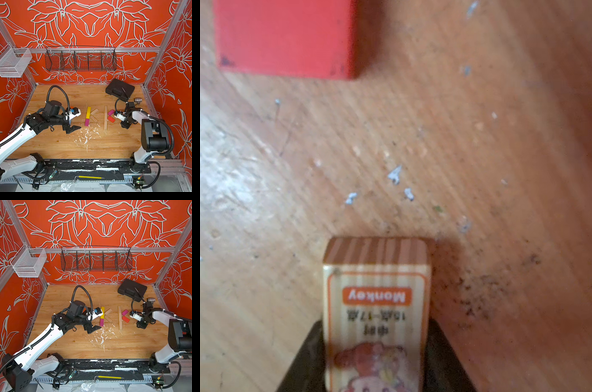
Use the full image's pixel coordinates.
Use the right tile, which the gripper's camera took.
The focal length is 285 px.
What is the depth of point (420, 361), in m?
0.082
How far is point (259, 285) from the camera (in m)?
0.093
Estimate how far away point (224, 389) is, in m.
0.103
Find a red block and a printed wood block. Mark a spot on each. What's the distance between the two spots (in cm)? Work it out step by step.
Red block: pixel (285, 1), depth ≈ 6.0 cm
Printed wood block: pixel (375, 300), depth ≈ 7.8 cm
Offset across the image ≈ 6.9 cm
Depth offset = 7.8 − 6.0 = 1.8 cm
Distance = √(offset across the image² + depth offset²) = √(6.9² + 1.8²) = 7.1 cm
